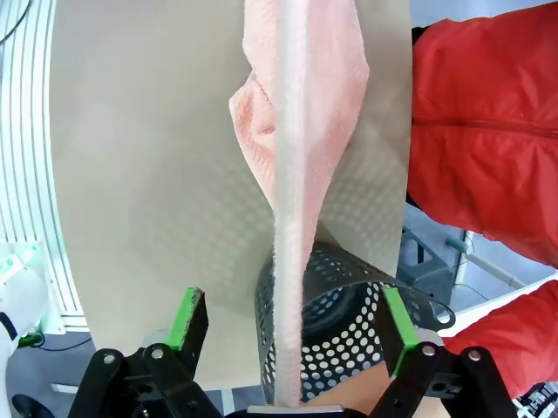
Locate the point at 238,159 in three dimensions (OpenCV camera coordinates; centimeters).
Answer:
(-6.2, -8.2, 46.3)

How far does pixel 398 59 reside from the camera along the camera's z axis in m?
0.470

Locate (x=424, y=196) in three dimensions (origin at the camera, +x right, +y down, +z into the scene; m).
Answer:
(0.268, -0.035, 0.547)

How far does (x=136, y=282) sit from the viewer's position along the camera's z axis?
0.480 metres

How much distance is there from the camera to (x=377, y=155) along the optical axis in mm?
513

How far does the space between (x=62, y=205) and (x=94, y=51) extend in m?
0.243

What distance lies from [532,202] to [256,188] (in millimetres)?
390

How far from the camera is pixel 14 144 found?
47.8 centimetres

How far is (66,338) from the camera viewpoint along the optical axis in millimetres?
1402

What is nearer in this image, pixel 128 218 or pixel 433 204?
pixel 128 218

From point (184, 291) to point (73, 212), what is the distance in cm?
22.6

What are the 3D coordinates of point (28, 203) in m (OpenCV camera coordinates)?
(-0.536, -0.025, 0.518)

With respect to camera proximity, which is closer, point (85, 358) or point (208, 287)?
point (208, 287)

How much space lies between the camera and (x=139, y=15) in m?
0.364

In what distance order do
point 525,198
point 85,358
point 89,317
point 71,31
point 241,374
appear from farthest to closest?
point 85,358
point 241,374
point 89,317
point 71,31
point 525,198

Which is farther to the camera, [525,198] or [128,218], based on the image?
[128,218]

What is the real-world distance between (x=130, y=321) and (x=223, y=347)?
180 mm

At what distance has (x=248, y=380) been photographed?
592 millimetres

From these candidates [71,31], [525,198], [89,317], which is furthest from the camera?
[89,317]

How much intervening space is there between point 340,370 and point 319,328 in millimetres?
92

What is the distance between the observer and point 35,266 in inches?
21.33

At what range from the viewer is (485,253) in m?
1.889

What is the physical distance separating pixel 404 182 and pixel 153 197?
430 millimetres
